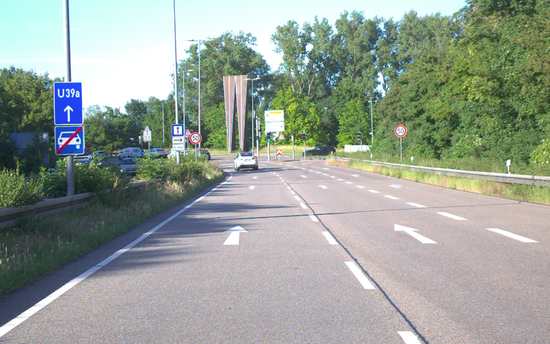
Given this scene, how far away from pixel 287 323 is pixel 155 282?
11.2ft

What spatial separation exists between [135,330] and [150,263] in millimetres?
5883

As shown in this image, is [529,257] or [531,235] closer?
[529,257]

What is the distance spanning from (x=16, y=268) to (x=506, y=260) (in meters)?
7.06

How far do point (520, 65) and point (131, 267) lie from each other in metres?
37.6

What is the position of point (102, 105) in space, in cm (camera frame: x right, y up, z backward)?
(-365, 139, -2244)

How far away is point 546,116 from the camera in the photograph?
43.7 meters

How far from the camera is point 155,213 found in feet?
84.9

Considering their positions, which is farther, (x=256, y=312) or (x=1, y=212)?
(x=1, y=212)

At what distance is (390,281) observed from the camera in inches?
515

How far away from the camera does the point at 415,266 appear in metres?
14.8

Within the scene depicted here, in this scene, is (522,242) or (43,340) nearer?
(43,340)

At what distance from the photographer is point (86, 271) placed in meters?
14.2

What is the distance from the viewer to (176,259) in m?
15.8

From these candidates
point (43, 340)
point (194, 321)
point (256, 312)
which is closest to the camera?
point (43, 340)

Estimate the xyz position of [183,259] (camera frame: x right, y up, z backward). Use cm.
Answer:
(-137, -129, -1592)

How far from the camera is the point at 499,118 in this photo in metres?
55.4

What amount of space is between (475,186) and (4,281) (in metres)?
32.7

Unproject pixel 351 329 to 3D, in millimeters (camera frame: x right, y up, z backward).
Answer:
(683, -1391, -9488)

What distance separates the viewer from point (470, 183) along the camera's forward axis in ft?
142

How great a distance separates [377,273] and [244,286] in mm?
2254

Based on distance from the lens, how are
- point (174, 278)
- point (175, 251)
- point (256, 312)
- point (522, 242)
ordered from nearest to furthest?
point (256, 312) < point (174, 278) < point (175, 251) < point (522, 242)

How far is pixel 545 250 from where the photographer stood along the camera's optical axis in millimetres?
16990
